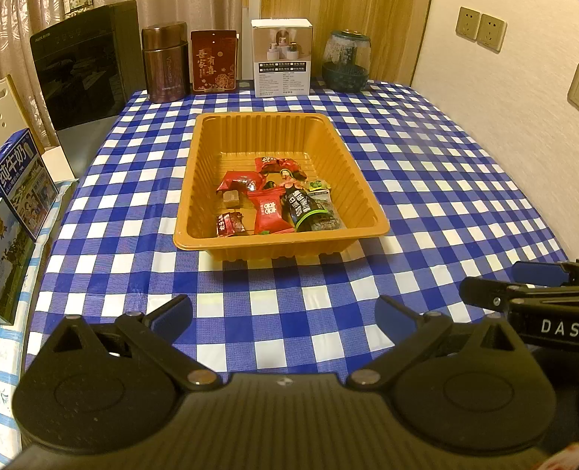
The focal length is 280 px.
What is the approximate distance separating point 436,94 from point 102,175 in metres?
0.885

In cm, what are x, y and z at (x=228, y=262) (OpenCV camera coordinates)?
(-6.9, 3.1, 30.9)

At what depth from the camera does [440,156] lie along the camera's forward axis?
1.645 feet

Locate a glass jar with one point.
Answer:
(346, 62)

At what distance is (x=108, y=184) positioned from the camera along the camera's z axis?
374 mm

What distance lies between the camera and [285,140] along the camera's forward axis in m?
0.454

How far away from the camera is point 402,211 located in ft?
1.264

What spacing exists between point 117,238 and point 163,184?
4.48 inches

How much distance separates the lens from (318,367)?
0.789 feet

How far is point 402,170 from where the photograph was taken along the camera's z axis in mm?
453

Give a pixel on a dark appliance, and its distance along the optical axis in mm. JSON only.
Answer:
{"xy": [86, 61], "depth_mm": 545}

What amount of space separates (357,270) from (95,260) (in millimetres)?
321

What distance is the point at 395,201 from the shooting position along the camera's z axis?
1.308ft

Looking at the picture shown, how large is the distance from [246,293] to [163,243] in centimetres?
12.3

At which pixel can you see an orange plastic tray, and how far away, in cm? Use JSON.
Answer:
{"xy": [202, 150], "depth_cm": 35.9}

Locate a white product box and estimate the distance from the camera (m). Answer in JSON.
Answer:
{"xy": [282, 57], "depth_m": 0.544}

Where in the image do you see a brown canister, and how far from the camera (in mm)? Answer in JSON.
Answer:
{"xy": [166, 64], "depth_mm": 510}

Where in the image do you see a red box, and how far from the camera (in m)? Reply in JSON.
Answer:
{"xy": [214, 62], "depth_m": 0.550}

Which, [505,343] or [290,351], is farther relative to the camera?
[290,351]

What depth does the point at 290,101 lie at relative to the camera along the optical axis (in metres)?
0.603

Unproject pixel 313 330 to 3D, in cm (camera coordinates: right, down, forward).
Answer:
(2.4, 9.5, 26.5)

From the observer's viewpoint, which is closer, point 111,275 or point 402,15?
point 111,275
